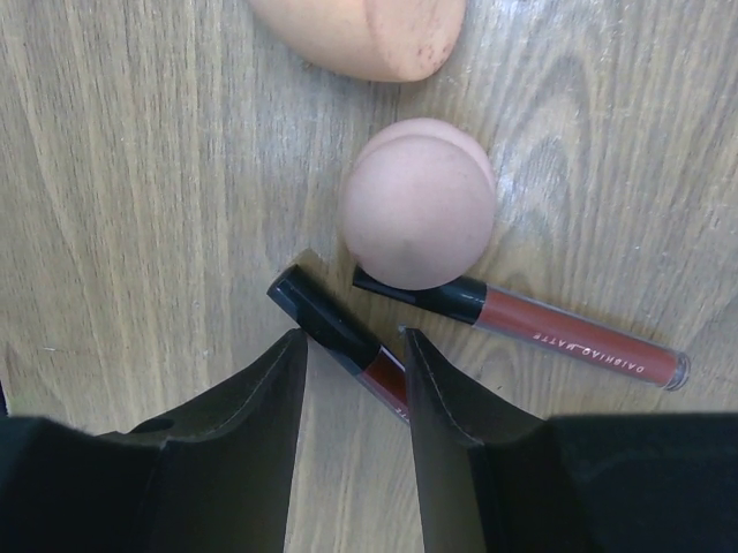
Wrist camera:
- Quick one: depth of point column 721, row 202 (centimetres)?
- 12.5 cm
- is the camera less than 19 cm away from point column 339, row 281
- Yes
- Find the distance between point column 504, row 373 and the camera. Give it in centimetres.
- 15.3 cm
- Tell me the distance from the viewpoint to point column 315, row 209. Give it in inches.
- 5.5 in
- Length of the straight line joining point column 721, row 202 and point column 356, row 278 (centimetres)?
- 10.5 cm
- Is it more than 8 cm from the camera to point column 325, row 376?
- Yes
